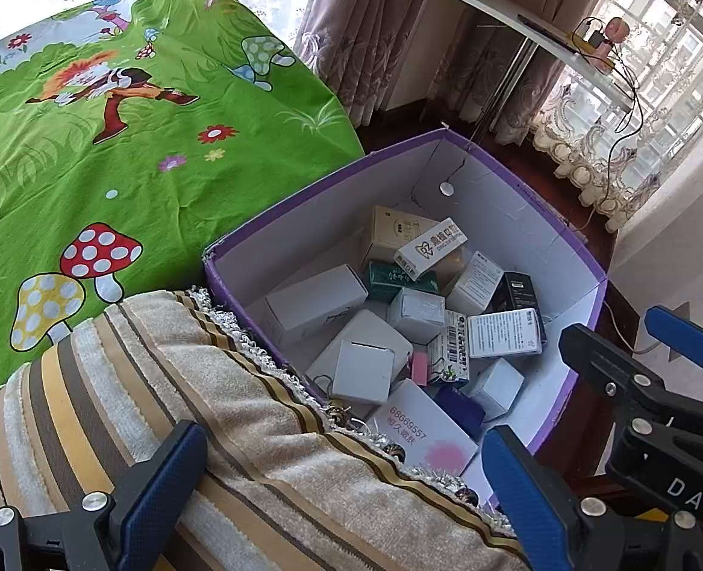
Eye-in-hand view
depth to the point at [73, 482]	8.0 cm
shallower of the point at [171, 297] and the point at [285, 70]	the point at [171, 297]
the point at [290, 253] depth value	31.8 cm
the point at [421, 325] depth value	33.1 cm
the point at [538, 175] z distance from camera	153.9 cm
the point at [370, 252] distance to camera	35.7 cm
